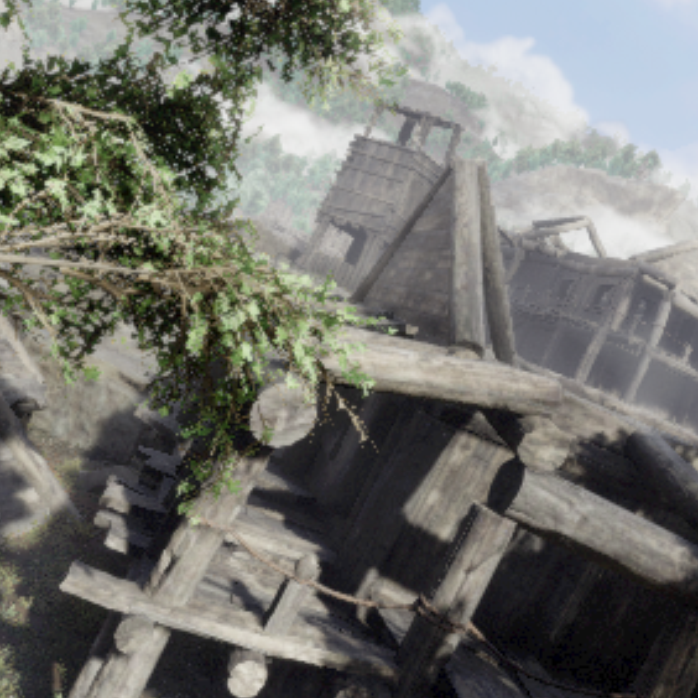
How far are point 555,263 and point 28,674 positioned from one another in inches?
1222

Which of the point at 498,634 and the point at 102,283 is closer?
the point at 102,283

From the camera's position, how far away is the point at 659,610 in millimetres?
10037

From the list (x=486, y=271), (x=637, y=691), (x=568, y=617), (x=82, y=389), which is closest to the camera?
(x=637, y=691)

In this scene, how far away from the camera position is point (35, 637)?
10685mm

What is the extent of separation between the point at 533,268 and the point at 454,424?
97.8ft

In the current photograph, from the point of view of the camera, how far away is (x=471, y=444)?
9.59 metres

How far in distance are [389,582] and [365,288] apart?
911 cm

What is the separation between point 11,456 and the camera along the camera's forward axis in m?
14.8

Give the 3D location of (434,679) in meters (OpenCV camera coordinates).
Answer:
(0.75, 3.01, 7.39)

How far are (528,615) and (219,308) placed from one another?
7.46m

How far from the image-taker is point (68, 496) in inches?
592

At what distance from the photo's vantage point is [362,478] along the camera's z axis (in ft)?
37.6

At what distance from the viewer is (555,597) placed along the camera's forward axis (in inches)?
384

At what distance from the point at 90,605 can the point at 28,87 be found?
342 inches

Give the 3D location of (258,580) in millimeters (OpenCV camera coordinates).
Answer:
(-1032, 2561, 8795)

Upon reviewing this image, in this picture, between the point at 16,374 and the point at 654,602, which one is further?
the point at 16,374

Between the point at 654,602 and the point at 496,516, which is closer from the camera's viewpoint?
the point at 496,516

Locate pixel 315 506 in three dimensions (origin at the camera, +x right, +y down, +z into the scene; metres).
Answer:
(-0.53, 2.30, 11.69)

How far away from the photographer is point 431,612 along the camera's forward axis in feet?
23.7

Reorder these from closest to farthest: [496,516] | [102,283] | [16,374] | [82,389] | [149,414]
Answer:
[102,283] < [496,516] < [149,414] < [16,374] < [82,389]

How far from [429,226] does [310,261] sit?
21.9m

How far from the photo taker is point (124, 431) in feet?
63.4
